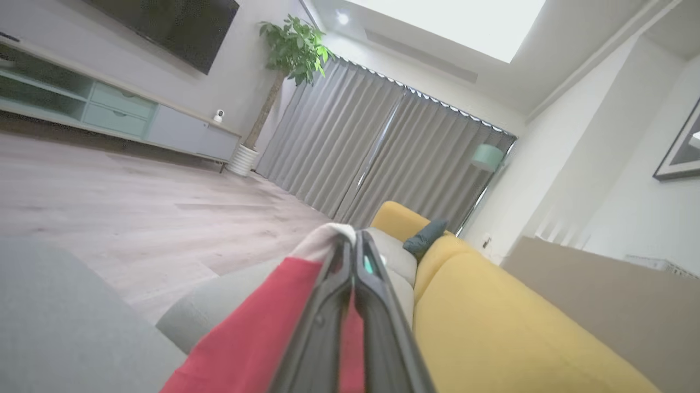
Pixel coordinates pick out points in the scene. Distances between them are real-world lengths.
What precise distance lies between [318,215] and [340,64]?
2179mm

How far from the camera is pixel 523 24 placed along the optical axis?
208.8 centimetres

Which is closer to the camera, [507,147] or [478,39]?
[478,39]

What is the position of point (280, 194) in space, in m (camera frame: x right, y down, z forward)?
(-0.944, -0.322, 3.625)

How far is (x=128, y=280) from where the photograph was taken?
3.171 feet

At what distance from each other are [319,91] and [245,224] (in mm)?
2646

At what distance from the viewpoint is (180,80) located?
7.901 feet

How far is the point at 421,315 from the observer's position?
3.781ft

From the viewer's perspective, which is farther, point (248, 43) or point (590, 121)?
point (248, 43)

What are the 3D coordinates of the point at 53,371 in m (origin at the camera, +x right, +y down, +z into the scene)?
(-0.334, 0.173, 0.281)

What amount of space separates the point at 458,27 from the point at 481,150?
1.239 metres

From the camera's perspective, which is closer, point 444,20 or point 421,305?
point 421,305

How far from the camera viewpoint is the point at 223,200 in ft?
7.546

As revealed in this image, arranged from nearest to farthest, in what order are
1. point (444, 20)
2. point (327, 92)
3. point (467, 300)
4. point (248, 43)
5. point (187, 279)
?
point (467, 300) → point (187, 279) → point (444, 20) → point (248, 43) → point (327, 92)

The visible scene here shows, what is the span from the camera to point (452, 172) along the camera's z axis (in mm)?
3569

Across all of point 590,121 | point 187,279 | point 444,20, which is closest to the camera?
point 187,279

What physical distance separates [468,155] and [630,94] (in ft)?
6.960

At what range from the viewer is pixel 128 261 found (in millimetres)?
1054

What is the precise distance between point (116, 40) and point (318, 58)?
6.509 ft

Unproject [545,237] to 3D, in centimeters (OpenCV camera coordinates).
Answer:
(110.3, 10.6, 150.5)

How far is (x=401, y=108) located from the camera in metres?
3.675

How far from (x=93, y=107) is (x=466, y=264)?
2444 millimetres

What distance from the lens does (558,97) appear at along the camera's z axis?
248.5cm
